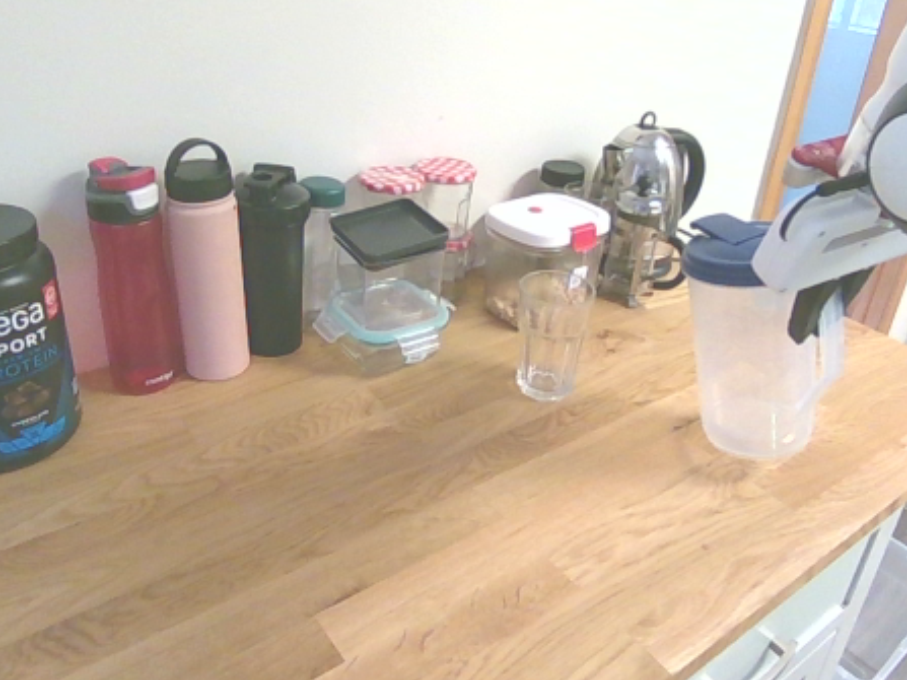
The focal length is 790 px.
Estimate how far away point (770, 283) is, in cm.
60.0
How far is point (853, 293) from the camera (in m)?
0.67
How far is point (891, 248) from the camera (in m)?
0.63
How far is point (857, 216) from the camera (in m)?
0.57
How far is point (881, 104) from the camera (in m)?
0.55
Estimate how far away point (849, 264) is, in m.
0.62
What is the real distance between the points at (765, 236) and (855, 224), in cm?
6.1
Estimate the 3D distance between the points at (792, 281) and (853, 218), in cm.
6.2
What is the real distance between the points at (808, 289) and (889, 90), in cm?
18.6
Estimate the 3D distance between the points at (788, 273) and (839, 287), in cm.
9.5
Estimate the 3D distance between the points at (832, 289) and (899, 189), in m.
0.21
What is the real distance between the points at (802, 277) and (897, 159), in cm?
16.7
